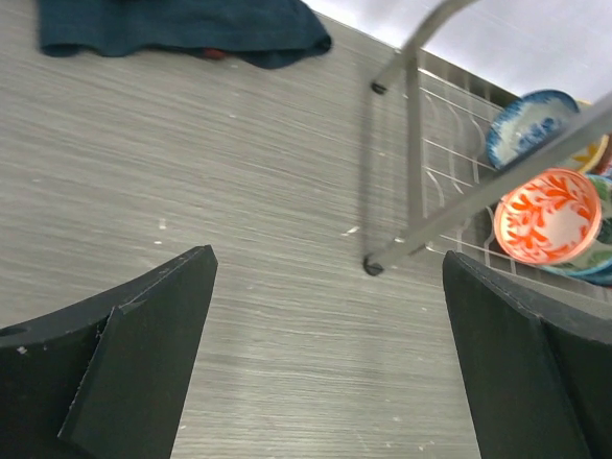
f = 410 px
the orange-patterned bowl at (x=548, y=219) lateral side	right
